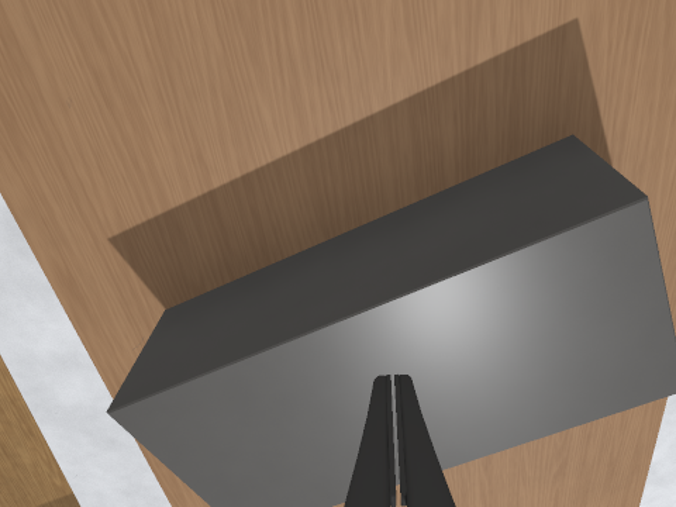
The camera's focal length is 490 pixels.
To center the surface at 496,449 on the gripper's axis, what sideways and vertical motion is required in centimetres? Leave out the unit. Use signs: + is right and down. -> 5.6, 11.2
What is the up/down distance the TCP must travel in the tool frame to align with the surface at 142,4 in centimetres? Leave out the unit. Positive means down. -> -9.2
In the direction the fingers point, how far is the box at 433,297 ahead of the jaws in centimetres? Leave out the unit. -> 6.3
